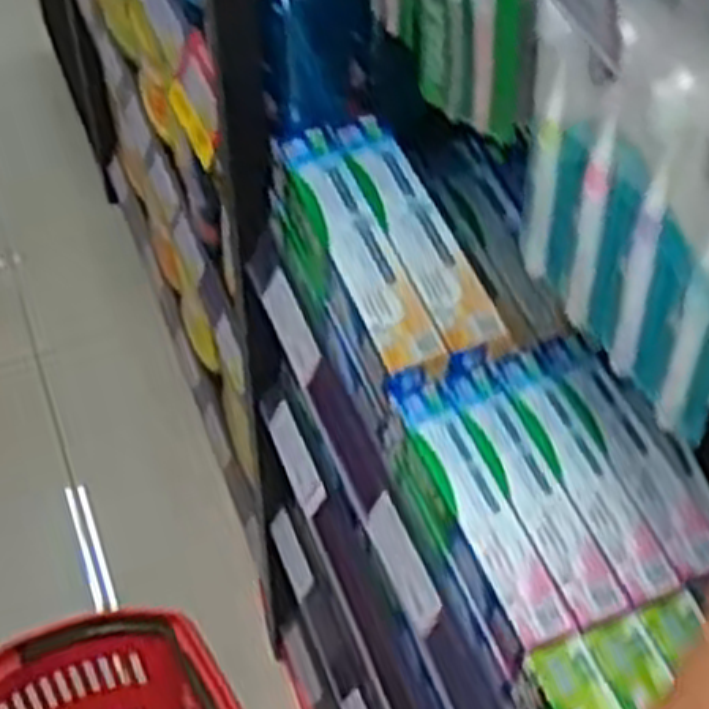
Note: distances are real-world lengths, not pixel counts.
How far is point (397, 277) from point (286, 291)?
17.9 centimetres

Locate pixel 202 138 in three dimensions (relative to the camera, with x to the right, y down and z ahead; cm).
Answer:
(-13.2, -18.8, 105.0)

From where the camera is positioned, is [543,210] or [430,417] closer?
[543,210]

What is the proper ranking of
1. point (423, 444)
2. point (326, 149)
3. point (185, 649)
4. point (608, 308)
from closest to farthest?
point (608, 308)
point (423, 444)
point (326, 149)
point (185, 649)

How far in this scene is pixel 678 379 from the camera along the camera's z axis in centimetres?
59.4

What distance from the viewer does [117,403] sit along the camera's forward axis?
182.4 cm

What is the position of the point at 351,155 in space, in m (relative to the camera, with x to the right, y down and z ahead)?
(-0.002, -0.147, 0.889)

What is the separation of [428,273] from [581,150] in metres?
0.27

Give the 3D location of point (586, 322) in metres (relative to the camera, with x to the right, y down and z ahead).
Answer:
(0.125, -0.017, 0.658)

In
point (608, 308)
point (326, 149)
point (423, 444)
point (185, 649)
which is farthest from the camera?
point (185, 649)

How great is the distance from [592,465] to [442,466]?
0.09 metres

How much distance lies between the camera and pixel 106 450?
1.87 m

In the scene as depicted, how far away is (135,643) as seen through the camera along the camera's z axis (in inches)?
49.13

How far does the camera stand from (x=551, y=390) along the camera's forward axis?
79.2 cm

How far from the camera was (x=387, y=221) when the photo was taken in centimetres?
86.8

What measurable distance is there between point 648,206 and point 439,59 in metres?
0.20

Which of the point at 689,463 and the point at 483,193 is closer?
the point at 689,463

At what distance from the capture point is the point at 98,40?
1635mm

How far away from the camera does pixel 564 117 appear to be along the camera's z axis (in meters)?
0.59

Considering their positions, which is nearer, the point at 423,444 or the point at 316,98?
the point at 423,444

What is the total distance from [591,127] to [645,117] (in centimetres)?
5.1

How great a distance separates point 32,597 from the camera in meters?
1.90

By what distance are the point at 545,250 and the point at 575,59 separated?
137mm
